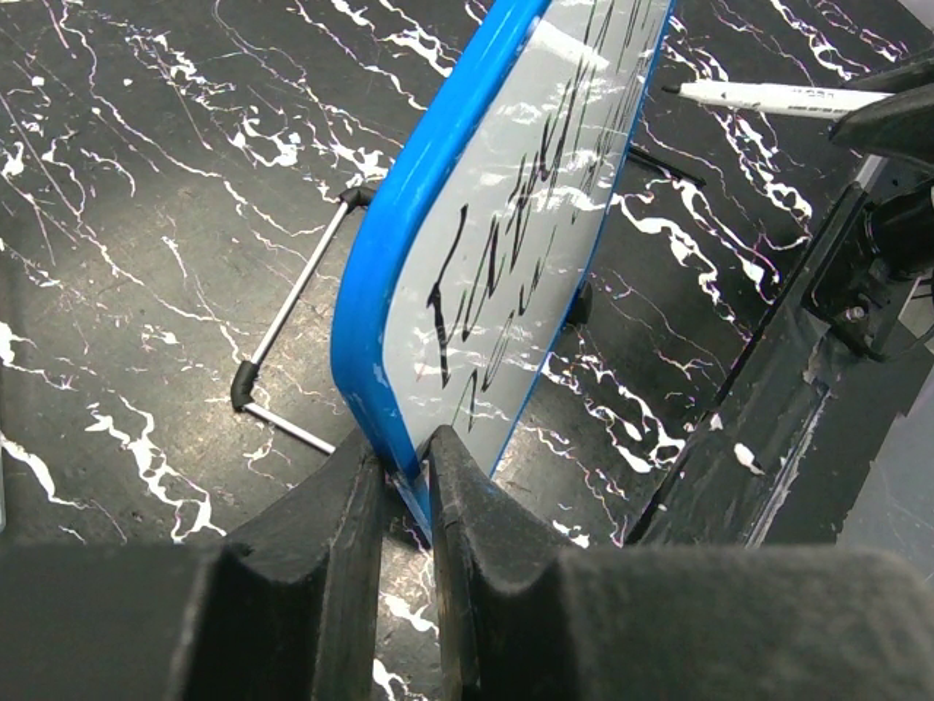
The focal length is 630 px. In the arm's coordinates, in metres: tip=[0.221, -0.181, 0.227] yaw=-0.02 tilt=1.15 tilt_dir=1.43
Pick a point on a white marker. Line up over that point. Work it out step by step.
White marker: pixel (793, 101)
Where the gripper would land: (404, 432)
Offset right in the picture ≈ 0.155 m
Offset up in the picture ≈ 0.132 m
Picture right, in the arm's axes = (cos(yaw), sin(yaw)) = (cos(-0.02), sin(-0.02)) = (1.000, -0.020)
Picture up, in the arm's axes = (-sin(yaw), cos(yaw)) = (0.020, 1.000)
Move = offset right * picture right + offset up * picture up = 0.155 * (1.000, -0.020) + 0.132 * (0.020, 1.000) = (0.158, 0.129) m
Target = tip + move = (0.221, -0.181) + (0.158, 0.129) = (0.379, -0.052) m
Distance to move = sqrt(0.158^2 + 0.129^2) = 0.204 m
Already lined up (within 0.02 m)? 0.204 >= 0.02, so no
